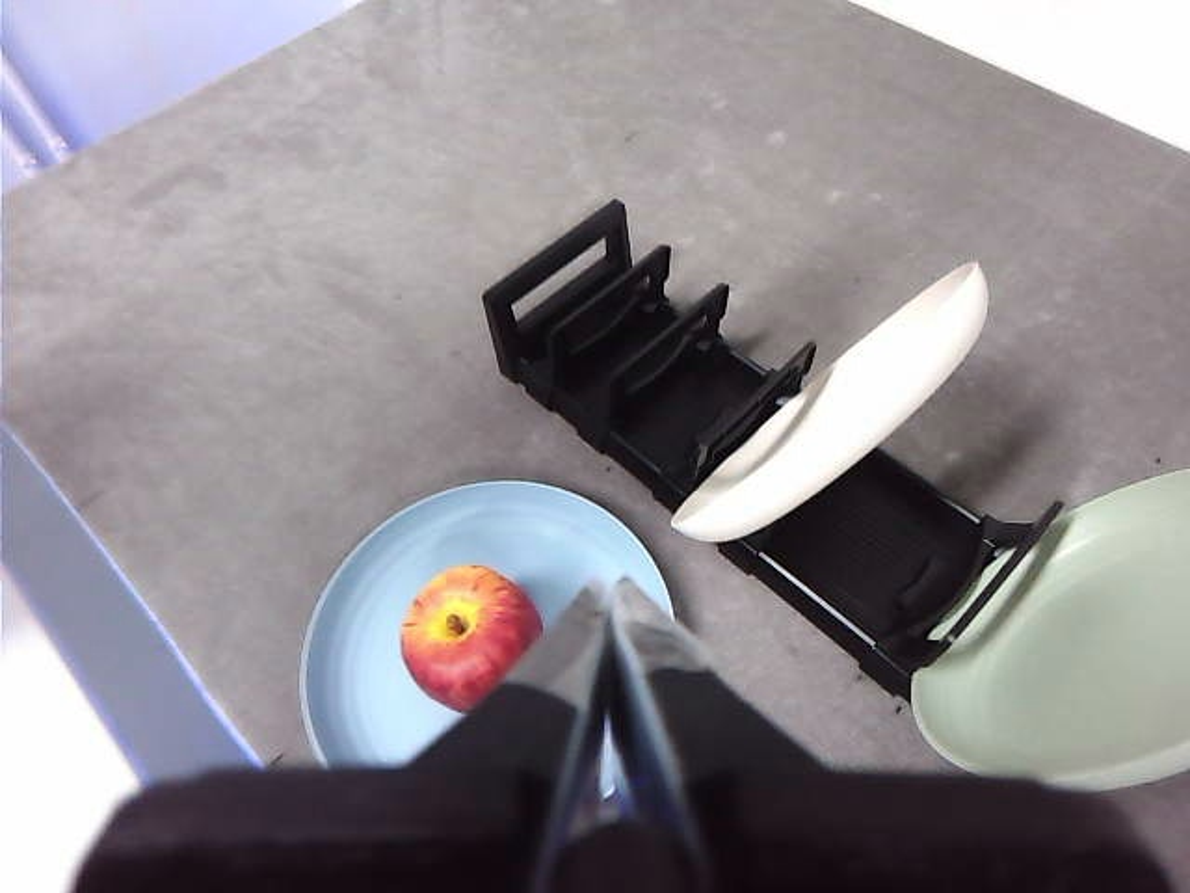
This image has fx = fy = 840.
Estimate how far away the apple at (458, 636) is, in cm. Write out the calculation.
Real size ≈ 6.5 cm
Edge pixels: (416, 680), (513, 582)
Size in the image = sqrt((513 - 416)^2 + (680 - 582)^2) = 138 px
Distance from the camera = focal length * real size / size in the image = 840 * 6.5 / 138 = 39.6 cm
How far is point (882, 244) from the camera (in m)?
0.63
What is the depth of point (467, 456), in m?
0.54
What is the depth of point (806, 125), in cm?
70.7
